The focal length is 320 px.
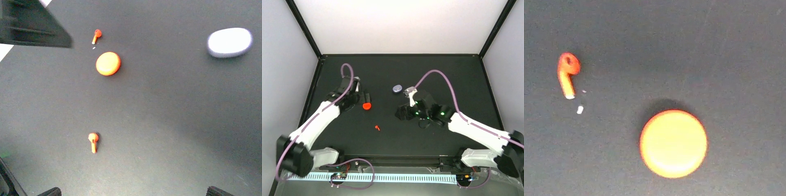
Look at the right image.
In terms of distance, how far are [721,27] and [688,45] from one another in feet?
0.11

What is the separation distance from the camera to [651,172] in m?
0.24

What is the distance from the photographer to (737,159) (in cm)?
24.8

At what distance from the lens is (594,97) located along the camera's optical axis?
0.25 meters

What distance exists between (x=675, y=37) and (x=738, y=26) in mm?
58

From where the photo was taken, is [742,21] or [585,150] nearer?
[585,150]

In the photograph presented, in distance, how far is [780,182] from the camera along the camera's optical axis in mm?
247

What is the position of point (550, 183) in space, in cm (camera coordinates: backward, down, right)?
(-24.0, 6.1, -7.3)

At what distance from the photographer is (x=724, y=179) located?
0.25 meters

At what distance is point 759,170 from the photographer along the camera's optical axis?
9.75 inches

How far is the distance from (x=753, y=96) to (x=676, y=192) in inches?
3.94

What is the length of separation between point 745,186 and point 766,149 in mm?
34

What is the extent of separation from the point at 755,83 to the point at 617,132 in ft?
0.39

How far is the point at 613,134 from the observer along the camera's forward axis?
0.810ft

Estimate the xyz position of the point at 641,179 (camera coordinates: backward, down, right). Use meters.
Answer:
(-0.243, 0.061, -0.009)

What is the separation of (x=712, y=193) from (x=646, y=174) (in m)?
0.05

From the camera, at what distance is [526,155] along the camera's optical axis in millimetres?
242

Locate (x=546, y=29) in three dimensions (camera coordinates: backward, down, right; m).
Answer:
(-0.257, -0.053, -0.082)

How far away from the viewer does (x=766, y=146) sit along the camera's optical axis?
0.823 feet
